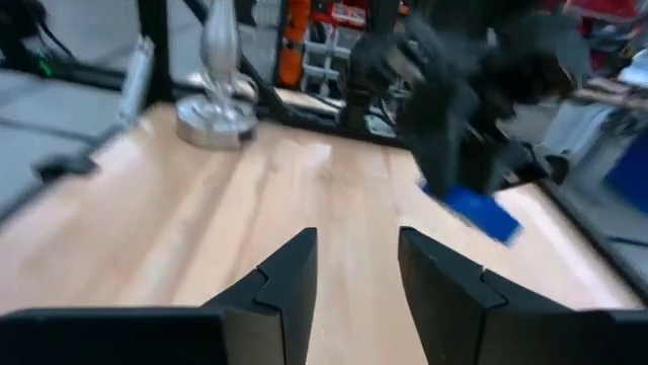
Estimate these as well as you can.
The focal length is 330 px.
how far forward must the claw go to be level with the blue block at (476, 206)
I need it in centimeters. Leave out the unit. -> 10.5
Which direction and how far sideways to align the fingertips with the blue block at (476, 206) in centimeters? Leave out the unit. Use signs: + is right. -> +9.1
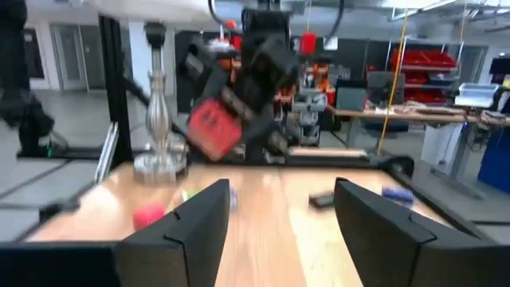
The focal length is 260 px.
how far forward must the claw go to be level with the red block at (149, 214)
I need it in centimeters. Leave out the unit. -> 24.0
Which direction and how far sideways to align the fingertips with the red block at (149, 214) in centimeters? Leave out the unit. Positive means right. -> -17.7
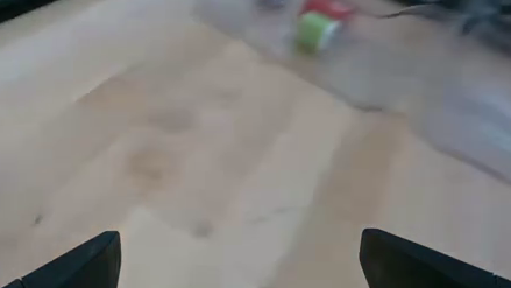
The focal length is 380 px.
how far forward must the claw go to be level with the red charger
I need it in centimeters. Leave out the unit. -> 37.4
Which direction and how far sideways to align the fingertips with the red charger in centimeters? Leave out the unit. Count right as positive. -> +12.5
